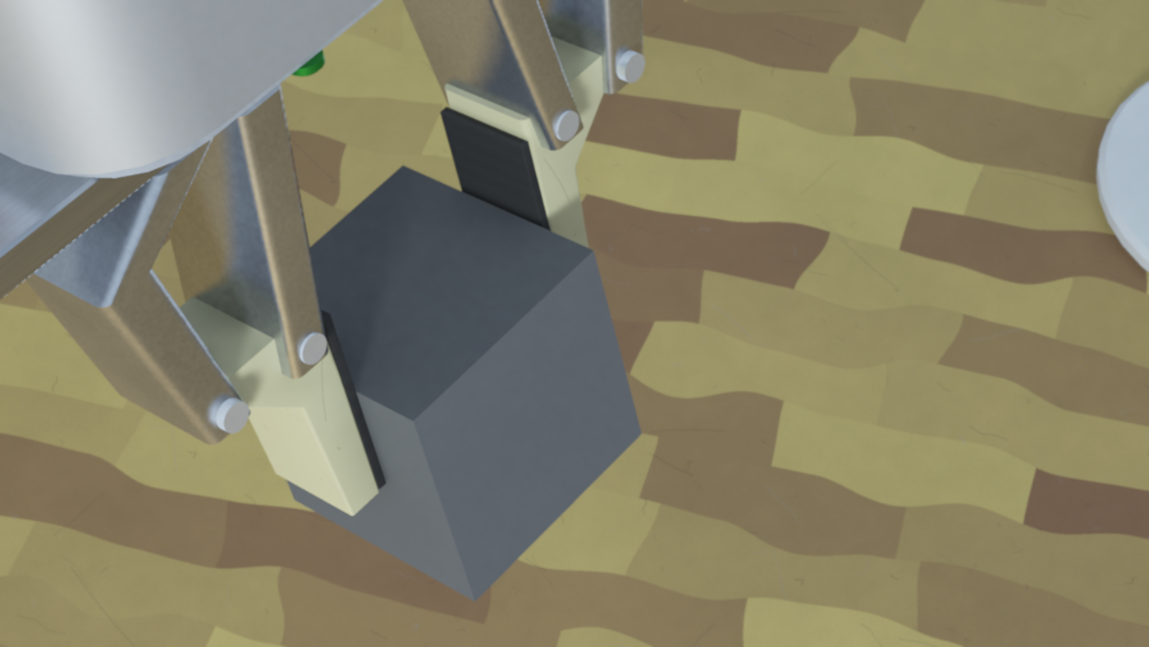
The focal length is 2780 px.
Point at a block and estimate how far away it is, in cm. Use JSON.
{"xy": [469, 375], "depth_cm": 39.1}
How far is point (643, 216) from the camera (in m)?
0.89
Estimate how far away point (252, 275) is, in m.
0.37
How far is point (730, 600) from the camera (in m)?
0.80
